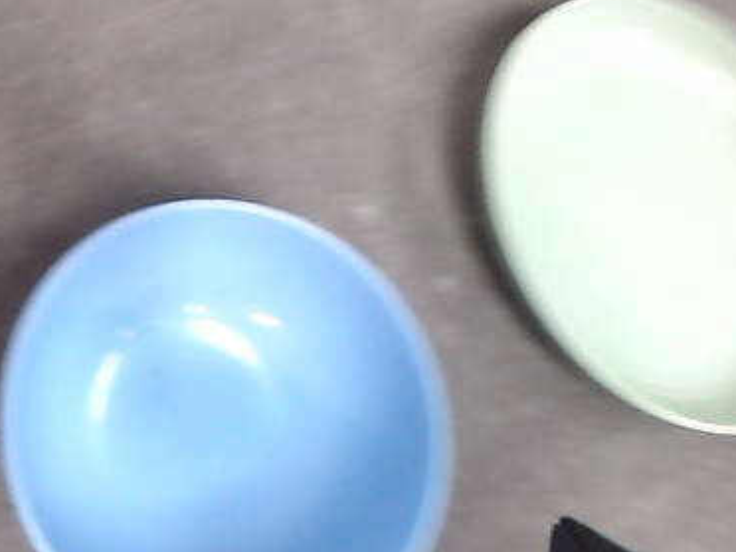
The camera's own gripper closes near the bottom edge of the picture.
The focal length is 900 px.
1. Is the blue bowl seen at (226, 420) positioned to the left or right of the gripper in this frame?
left
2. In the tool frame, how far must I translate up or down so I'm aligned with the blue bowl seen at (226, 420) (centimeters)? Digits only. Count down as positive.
6.6
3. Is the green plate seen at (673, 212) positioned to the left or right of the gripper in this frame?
right
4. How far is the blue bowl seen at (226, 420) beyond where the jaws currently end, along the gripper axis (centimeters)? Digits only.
17.5
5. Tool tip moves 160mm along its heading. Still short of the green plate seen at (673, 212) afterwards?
Yep
